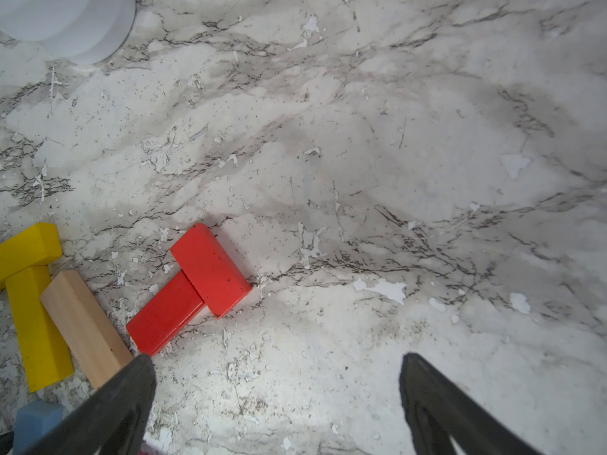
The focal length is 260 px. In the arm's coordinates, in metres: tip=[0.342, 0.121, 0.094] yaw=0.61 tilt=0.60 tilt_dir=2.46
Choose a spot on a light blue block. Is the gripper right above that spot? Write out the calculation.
Light blue block: at (39, 416)
Spot straight below the gripper: (294, 317)
Gap right in the picture: about -0.203 m
Gap up in the picture: about -0.080 m
Picture right, in the arm's axes = (cos(yaw), sin(yaw)) = (cos(0.61), sin(0.61)) = (0.820, 0.573)
Picture up, in the arm's axes = (-sin(yaw), cos(yaw)) = (-0.573, 0.820)
Move = gap right * picture right + gap up * picture up = -0.203 * (0.820, 0.573) + (-0.080) * (-0.573, 0.820) = (-0.121, -0.182) m
Target = tip + move = (0.342, 0.121) + (-0.121, -0.182) = (0.221, -0.061) m
Length of the move = sqrt((-0.121)^2 + (-0.182)^2) = 0.219 m
Lined up (within 0.02 m)? 0.219 >= 0.02, so no
